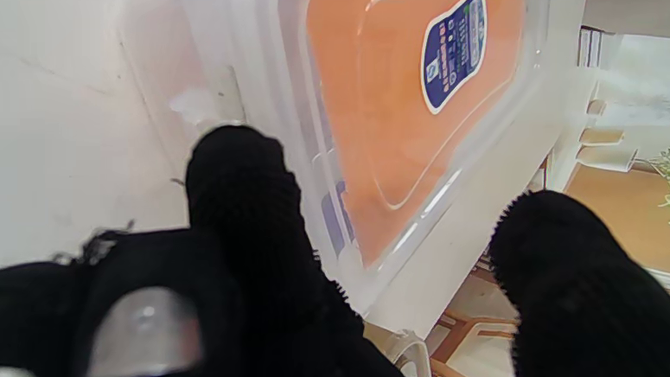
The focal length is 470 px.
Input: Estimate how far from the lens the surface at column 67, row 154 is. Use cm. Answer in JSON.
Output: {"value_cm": 15.3}
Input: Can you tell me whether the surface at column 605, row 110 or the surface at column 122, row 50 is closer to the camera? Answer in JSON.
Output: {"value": "surface at column 122, row 50"}
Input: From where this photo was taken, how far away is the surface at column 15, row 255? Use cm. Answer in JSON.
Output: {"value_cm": 14.8}
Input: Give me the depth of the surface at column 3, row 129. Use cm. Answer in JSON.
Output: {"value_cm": 13.5}
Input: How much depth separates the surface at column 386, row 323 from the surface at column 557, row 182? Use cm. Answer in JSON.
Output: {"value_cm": 33.8}
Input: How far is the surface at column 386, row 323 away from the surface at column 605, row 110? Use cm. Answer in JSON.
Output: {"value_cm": 66.1}
